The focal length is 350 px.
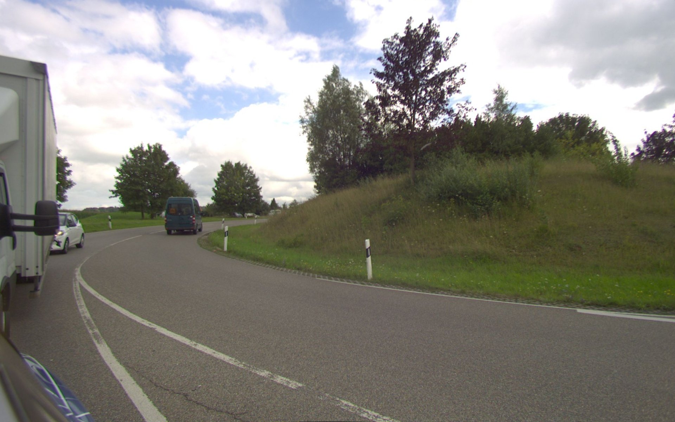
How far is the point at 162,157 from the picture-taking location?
50.6 metres

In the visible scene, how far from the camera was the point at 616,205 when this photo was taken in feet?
41.7

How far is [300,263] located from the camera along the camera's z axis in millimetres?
12451

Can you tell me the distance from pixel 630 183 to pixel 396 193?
9484 millimetres

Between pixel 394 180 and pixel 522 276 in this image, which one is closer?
pixel 522 276

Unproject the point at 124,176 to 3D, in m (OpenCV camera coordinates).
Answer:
(-28.55, -4.50, 48.25)

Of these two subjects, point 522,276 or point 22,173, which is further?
point 522,276

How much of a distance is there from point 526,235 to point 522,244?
1.85 feet

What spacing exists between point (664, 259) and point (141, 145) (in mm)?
55383

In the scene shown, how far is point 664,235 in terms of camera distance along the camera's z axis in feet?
35.6

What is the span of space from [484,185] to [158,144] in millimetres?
51034

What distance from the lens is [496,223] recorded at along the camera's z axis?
12677 millimetres

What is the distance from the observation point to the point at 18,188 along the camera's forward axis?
478 centimetres

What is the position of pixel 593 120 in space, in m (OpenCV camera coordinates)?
(29.39, -9.73, 39.39)

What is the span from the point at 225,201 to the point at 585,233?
61735 mm

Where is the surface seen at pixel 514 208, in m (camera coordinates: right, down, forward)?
(6.93, -0.04, 13.38)

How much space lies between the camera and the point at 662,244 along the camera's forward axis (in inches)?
416

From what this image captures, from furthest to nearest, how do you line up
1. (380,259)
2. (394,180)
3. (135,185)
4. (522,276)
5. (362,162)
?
(135,185)
(362,162)
(394,180)
(380,259)
(522,276)

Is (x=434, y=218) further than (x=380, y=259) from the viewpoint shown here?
Yes

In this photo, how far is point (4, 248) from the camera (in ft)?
15.2

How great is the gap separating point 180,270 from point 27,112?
600cm

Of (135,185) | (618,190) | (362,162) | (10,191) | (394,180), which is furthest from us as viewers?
(135,185)

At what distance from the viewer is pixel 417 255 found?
1237 centimetres
